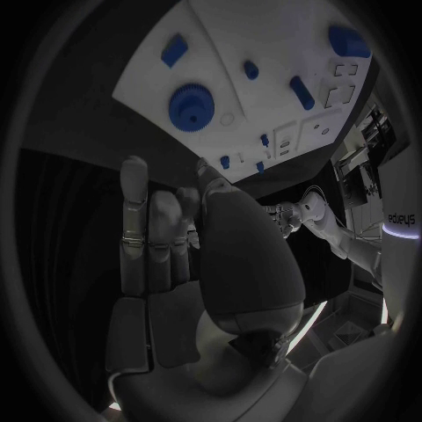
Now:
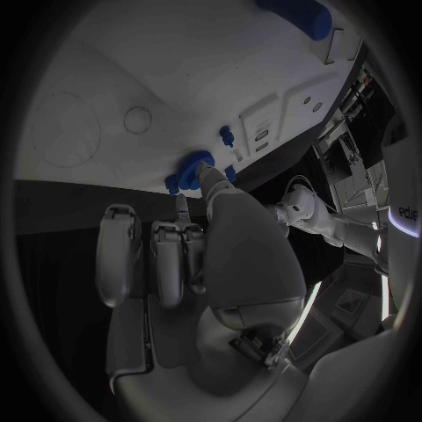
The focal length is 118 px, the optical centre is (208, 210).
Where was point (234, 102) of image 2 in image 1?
[271, 122]
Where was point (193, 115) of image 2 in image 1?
[251, 124]
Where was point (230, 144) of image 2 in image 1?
[266, 145]
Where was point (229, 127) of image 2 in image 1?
[266, 135]
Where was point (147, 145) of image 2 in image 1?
[224, 132]
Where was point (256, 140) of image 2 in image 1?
[281, 146]
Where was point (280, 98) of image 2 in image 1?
[298, 123]
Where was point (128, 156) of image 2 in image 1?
[211, 135]
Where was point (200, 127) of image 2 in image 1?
[252, 131]
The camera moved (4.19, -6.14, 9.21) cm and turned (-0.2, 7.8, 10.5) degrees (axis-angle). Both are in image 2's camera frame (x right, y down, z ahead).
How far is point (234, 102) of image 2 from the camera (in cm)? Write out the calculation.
Same point in image 1: (271, 122)
Lens distortion: too large to triangulate
Depth by eye ≈ 9.9 cm
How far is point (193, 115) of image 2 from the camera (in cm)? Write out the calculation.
Same point in image 1: (251, 124)
Lens distortion: too large to triangulate
Depth by eye ≈ 9.6 cm
